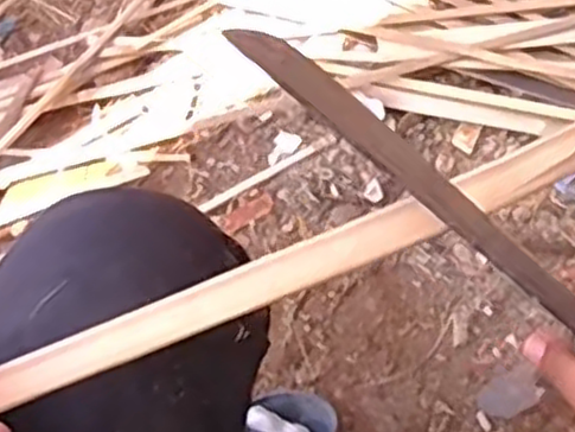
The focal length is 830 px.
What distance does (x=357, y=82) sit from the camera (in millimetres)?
975

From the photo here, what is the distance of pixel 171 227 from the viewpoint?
49.1 cm

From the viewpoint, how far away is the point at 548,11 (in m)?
0.97

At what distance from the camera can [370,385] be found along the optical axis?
883 mm

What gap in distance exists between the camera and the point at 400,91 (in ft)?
3.24

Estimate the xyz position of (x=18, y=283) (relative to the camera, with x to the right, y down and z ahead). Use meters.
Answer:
(-0.151, 0.036, 0.494)

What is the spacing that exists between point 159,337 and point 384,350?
526 millimetres

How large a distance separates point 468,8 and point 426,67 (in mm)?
101

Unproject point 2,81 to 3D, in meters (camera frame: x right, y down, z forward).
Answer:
(-0.360, -0.176, 1.083)

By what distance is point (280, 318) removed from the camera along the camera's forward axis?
0.91 meters

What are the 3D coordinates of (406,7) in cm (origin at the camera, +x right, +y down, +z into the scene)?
(15.3, -26.6, 102.3)

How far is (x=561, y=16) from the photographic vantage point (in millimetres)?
960

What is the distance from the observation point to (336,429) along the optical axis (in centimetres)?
83.7

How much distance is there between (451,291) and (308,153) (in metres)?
0.23

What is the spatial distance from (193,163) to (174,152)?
0.03 meters

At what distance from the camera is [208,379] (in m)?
0.50
